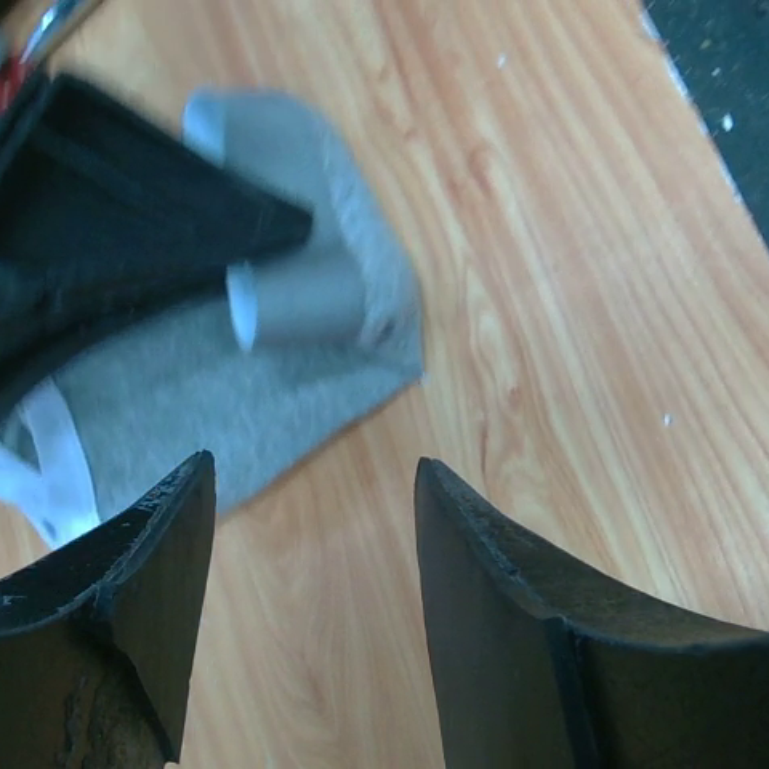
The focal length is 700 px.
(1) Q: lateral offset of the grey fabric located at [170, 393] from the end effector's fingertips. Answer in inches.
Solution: 2.1 inches to the left
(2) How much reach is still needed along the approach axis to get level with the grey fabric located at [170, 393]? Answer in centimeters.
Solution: 7.4 centimeters
